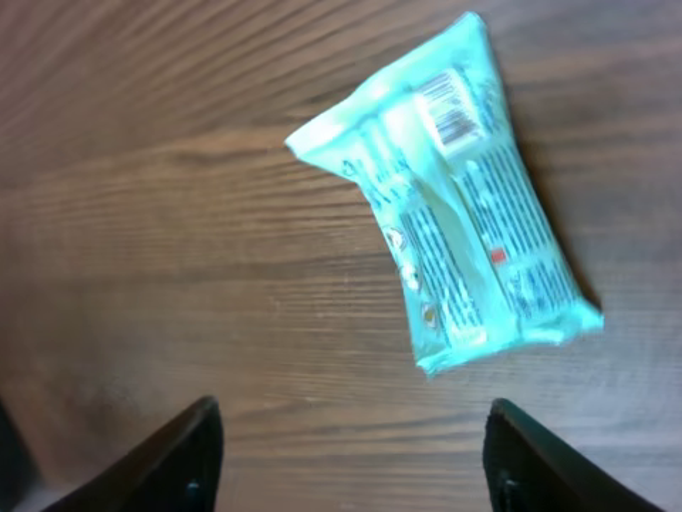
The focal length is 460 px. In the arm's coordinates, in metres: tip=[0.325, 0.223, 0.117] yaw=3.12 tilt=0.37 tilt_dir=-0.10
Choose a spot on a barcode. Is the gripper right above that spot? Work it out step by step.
Barcode: at (448, 113)
Where the gripper would land: (447, 246)
Error right in the picture ~ -0.005 m
Error up in the picture ~ 0.051 m
Picture right, in the arm's axes = (cos(yaw), sin(yaw)) = (cos(3.12), sin(3.12)) = (-1.000, 0.022)
Picture up, in the arm's axes = (-sin(yaw), cos(yaw)) = (-0.022, -1.000)
Move = error right * picture right + error up * picture up = -0.005 * (-1.000, 0.022) + 0.051 * (-0.022, -1.000) = (0.004, -0.051) m
New position = tip + move = (0.325, 0.223) + (0.004, -0.051) = (0.329, 0.172) m
Distance to move = sqrt(0.004**2 + (-0.051)**2) = 0.051 m
Lined up (within 0.02 m)? 0.051 >= 0.02, so no
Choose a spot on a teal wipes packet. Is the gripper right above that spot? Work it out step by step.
Teal wipes packet: at (414, 137)
Where the gripper would land: (447, 246)
Error right in the picture ~ -0.017 m
Error up in the picture ~ 0.042 m
Picture right, in the arm's axes = (cos(yaw), sin(yaw)) = (cos(3.12), sin(3.12)) = (-1.000, 0.022)
Picture up, in the arm's axes = (-sin(yaw), cos(yaw)) = (-0.022, -1.000)
Move = error right * picture right + error up * picture up = -0.017 * (-1.000, 0.022) + 0.042 * (-0.022, -1.000) = (0.016, -0.042) m
New position = tip + move = (0.325, 0.223) + (0.016, -0.042) = (0.341, 0.181) m
Distance to move = sqrt(0.016**2 + (-0.042)**2) = 0.045 m
Lined up (within 0.02 m)? 0.045 >= 0.02, so no
